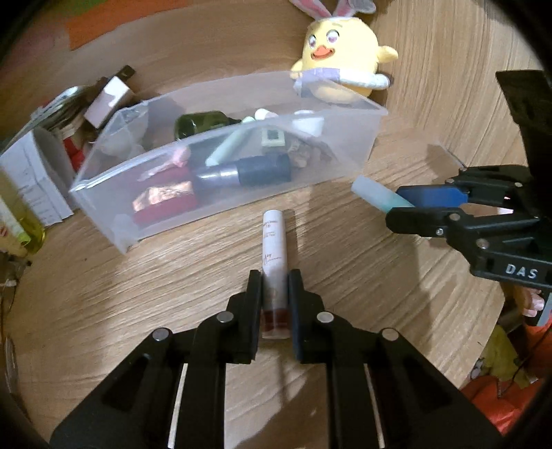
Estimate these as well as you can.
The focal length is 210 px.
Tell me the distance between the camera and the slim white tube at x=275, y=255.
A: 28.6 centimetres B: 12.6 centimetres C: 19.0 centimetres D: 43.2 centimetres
B
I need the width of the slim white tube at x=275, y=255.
1.4 centimetres
